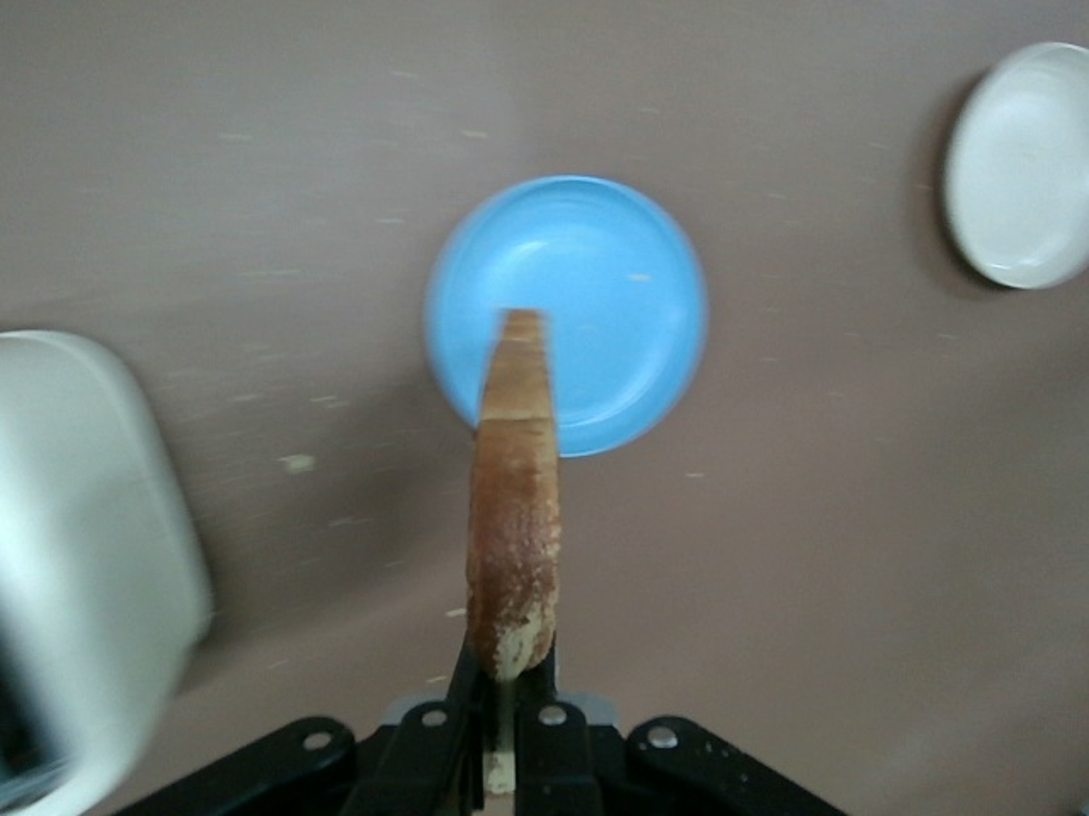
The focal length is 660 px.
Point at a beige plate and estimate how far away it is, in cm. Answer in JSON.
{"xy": [1023, 160], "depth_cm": 57.9}
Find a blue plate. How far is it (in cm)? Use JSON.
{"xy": [565, 313], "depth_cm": 48.4}
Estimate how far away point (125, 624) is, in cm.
32.1
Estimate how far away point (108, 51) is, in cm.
37.5
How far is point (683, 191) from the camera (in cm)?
49.9
